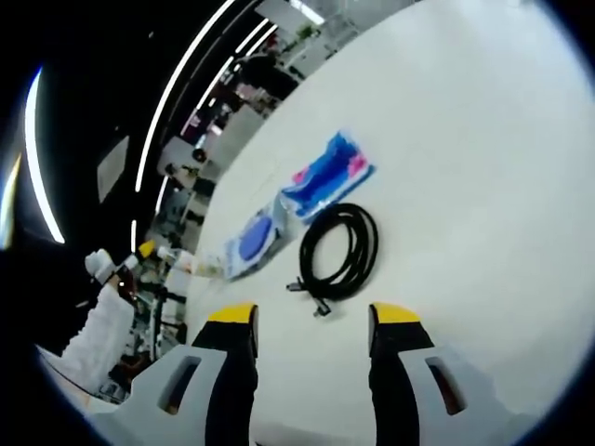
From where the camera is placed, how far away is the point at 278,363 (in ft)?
0.655

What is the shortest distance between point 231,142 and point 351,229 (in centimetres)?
113.7

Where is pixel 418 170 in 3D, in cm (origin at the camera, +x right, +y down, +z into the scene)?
(11.5, -4.9, 17.8)

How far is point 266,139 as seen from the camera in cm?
70.5

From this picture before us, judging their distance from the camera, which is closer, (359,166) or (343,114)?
(359,166)

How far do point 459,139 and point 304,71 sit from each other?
9.928ft

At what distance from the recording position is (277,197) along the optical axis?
33.3 centimetres

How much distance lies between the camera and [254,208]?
1.534ft

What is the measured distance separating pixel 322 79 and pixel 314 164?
0.479 m

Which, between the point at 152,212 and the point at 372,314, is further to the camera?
the point at 152,212

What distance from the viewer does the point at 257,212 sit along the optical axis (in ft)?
1.358

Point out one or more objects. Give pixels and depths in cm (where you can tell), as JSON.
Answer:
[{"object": "blue pad package", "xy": [251, 240], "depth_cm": 37.2}, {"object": "tissue pack", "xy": [330, 177], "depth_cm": 27.2}, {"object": "white sleeve", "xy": [98, 325]}]

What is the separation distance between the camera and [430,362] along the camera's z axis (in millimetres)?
48

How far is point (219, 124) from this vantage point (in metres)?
3.165

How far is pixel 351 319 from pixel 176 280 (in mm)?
2268

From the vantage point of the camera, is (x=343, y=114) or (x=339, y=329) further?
(x=343, y=114)

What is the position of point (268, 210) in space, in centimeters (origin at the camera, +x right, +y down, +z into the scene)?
(-7.7, -1.3, 37.8)

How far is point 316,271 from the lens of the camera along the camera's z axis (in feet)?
0.749
